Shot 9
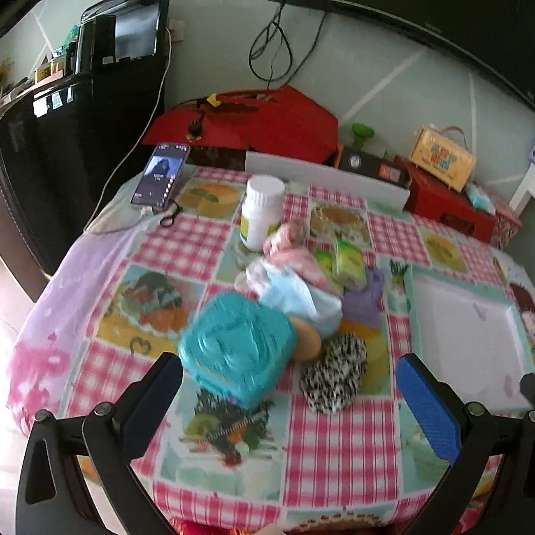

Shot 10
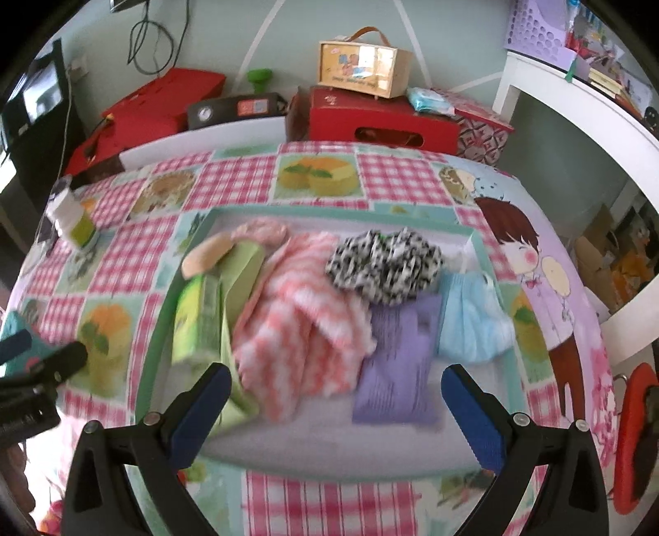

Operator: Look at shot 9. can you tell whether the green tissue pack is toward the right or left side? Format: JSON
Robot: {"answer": "right"}
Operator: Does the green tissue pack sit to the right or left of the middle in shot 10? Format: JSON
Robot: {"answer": "left"}
